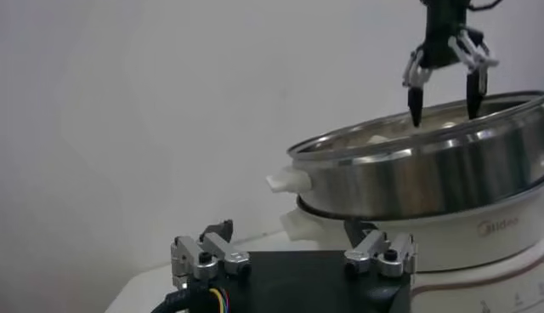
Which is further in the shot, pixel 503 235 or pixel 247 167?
pixel 247 167

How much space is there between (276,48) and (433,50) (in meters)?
0.348

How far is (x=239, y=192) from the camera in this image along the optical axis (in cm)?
67.5

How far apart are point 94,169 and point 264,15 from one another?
1.692ft

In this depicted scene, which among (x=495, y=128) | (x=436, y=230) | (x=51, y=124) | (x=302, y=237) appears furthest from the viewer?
(x=51, y=124)

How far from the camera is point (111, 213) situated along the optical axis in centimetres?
63.8

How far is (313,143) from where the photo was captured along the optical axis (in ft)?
1.472

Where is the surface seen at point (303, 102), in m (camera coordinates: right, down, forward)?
(0.067, -0.135, 0.667)

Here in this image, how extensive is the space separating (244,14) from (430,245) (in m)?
0.591

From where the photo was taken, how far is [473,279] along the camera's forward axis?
0.789ft

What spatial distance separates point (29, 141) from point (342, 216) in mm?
678

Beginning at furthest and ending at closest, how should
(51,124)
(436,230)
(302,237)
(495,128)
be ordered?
(51,124)
(302,237)
(436,230)
(495,128)

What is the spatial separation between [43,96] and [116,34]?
202 mm

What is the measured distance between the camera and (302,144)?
43.7 centimetres

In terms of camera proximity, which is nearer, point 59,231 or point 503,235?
point 503,235

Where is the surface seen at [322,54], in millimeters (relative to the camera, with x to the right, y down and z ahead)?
(113, -248, 659)

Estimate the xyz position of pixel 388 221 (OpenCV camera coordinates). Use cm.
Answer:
(10.2, 5.6, 24.9)

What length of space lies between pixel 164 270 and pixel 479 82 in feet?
2.219

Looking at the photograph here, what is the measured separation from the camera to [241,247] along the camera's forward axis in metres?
0.659

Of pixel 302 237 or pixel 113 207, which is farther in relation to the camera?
pixel 113 207

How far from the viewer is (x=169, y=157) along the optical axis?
64.1cm

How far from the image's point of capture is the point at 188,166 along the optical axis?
2.131 feet

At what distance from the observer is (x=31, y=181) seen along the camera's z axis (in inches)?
23.74
